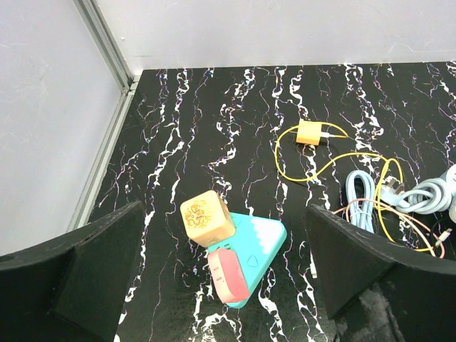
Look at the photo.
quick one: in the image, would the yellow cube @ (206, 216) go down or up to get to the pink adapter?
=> down
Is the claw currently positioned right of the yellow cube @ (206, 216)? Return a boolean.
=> true
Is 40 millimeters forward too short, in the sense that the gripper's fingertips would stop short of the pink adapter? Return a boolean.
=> false
